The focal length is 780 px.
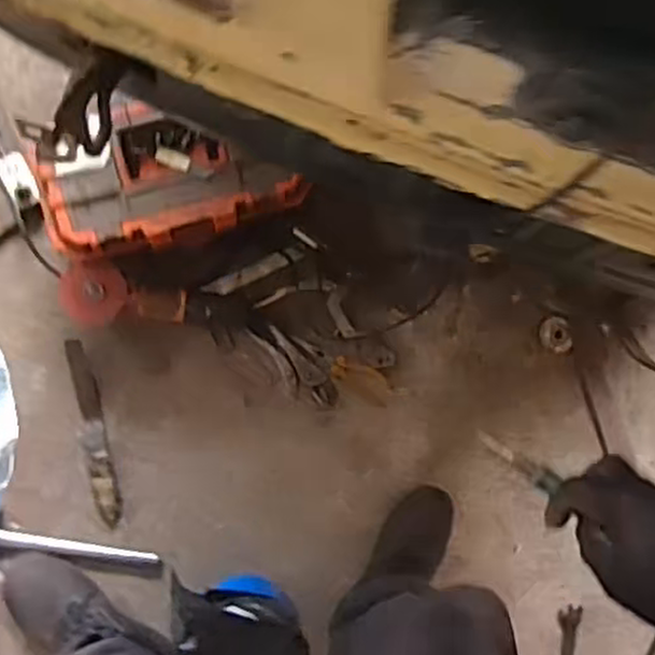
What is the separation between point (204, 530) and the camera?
1371 millimetres

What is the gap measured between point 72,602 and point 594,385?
99.3 centimetres

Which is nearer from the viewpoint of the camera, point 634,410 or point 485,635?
point 485,635

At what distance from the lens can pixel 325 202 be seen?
4.570ft

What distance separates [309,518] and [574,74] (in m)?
1.062

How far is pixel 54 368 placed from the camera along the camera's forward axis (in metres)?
1.342

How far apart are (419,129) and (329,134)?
7.4 cm

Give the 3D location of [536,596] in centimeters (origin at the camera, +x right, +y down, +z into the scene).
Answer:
(38.8, 49.7, 143.6)

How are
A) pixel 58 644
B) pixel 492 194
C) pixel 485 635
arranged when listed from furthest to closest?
pixel 58 644 → pixel 485 635 → pixel 492 194

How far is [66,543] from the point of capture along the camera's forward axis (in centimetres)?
133.5

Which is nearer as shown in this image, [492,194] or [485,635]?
[492,194]

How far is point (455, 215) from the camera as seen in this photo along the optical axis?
1380 millimetres

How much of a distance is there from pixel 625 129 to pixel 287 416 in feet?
3.207

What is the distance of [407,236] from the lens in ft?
4.585

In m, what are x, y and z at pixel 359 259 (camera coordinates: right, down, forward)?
(0.060, -0.124, 1.418)

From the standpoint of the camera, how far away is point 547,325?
1435 millimetres

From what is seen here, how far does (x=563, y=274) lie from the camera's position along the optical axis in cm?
142.3

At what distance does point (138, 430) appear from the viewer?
1.358 metres

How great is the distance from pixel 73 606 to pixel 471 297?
0.846 metres

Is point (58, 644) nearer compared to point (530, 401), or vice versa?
point (58, 644)

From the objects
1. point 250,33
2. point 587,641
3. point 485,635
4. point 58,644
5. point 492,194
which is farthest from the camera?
point 587,641

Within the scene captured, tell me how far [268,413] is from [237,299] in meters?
0.208

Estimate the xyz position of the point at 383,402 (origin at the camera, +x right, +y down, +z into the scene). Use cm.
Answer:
(10.2, 13.5, 140.5)
